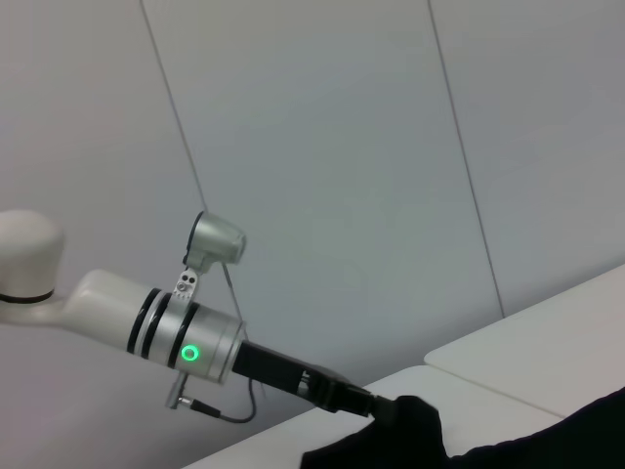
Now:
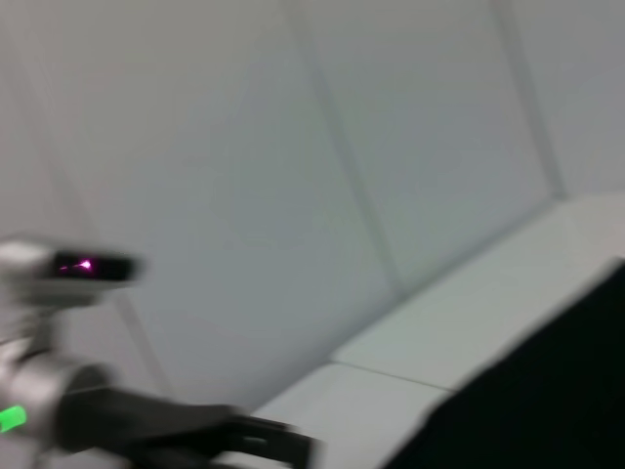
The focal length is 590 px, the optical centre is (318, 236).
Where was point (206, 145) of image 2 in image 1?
[307, 118]
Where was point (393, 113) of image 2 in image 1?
[502, 109]
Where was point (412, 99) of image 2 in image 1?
[525, 96]
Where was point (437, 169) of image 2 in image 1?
[542, 174]
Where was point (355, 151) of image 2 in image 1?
[457, 144]
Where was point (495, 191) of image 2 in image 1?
[600, 206]
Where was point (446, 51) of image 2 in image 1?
[569, 49]
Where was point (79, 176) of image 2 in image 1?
[181, 133]
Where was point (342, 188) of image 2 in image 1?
[438, 180]
